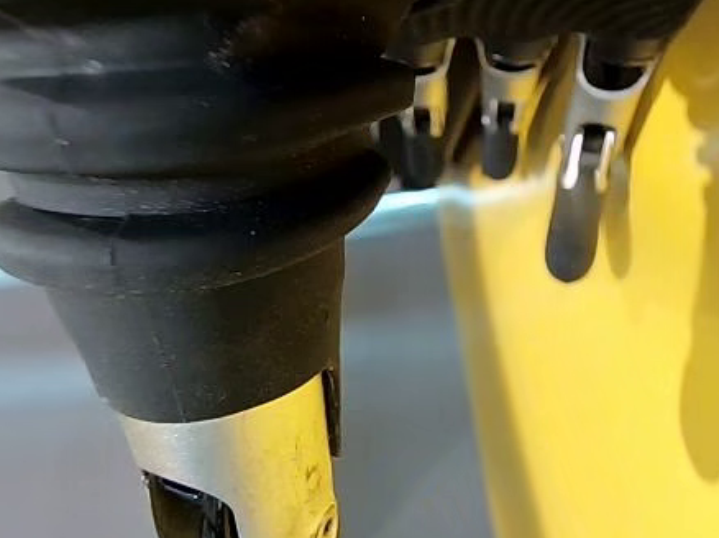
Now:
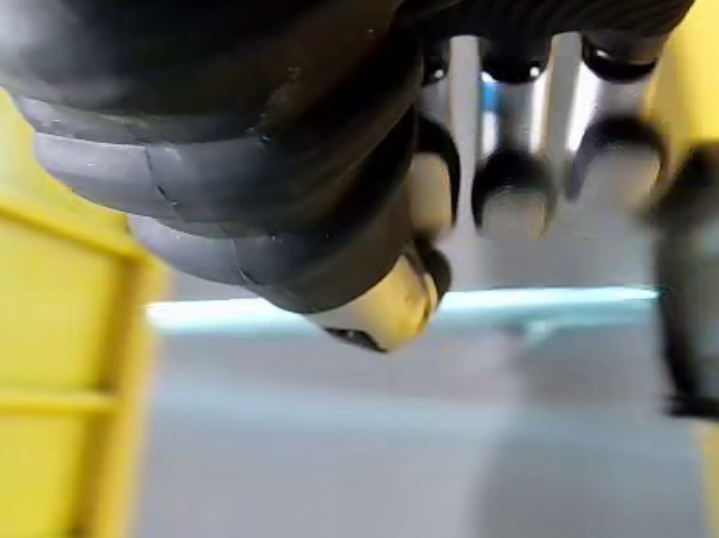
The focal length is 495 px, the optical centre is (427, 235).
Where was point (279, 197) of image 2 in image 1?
on the gripper
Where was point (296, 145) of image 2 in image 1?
on the gripper
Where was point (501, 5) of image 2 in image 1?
on the gripper
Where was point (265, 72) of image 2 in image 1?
on the gripper
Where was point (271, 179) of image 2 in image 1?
on the gripper
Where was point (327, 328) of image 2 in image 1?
on the gripper
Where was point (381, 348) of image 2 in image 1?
on the gripper
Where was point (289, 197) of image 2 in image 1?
on the gripper
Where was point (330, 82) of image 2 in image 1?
on the gripper
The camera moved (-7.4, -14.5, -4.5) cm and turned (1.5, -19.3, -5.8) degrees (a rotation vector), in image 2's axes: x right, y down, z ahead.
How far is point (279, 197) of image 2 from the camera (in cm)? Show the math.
Match in image 1: it moves with the camera, so can't triangulate
Depth by eye ≈ 6.7 cm
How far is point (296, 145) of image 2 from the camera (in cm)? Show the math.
Match in image 1: it moves with the camera, so can't triangulate
Depth by eye ≈ 6.3 cm
